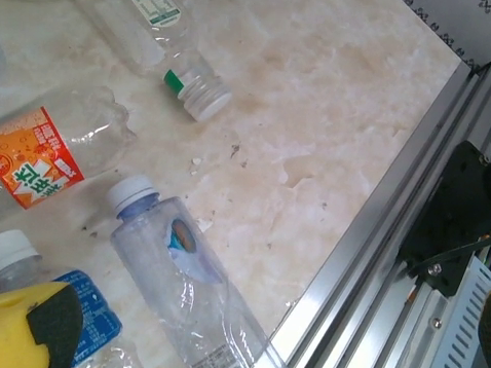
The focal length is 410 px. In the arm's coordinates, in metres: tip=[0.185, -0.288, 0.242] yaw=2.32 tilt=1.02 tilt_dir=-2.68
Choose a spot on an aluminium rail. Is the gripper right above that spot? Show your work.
Aluminium rail: pixel (386, 249)
Where the gripper would land: (138, 350)
Offset right in the image ≈ 0.222 m
Offset up in the image ≈ 0.099 m
Image right, in the arm's axes = (cos(yaw), sin(yaw)) = (cos(2.32), sin(2.32)) = (-0.681, 0.732)
Image up, in the arm's axes = (-sin(yaw), cos(yaw)) = (-0.732, -0.681)
Move = offset right · image right + offset up · image up = 0.222 · (-0.681, 0.732) + 0.099 · (-0.732, -0.681) = (-0.224, 0.095) m
Target = tip + move = (0.185, -0.288) + (-0.224, 0.095) = (-0.039, -0.193) m
Distance to move = √((-0.224)² + 0.095²) = 0.243 m
Lined up (within 0.02 m)? 0.243 ≥ 0.02, so no
